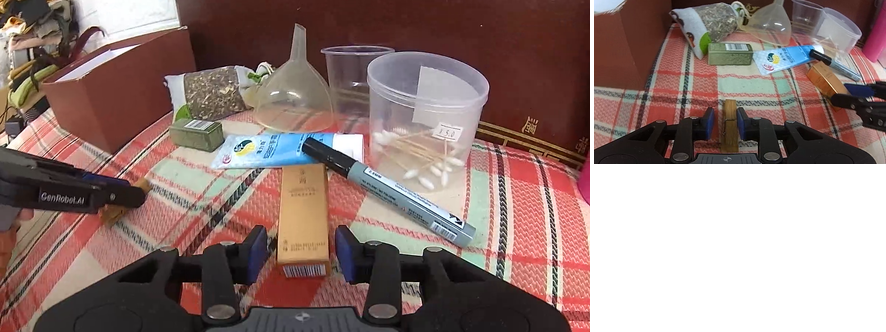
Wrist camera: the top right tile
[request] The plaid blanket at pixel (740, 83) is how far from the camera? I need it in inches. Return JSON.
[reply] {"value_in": 8}
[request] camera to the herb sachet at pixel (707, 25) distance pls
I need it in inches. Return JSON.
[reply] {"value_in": 9}
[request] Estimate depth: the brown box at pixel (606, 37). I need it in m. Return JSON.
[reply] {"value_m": 0.11}
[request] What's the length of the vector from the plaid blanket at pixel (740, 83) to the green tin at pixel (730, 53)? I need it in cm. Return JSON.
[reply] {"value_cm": 4}
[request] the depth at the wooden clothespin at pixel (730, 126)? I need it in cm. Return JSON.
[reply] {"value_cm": 15}
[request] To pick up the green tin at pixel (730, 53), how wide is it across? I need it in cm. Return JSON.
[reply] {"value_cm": 3}
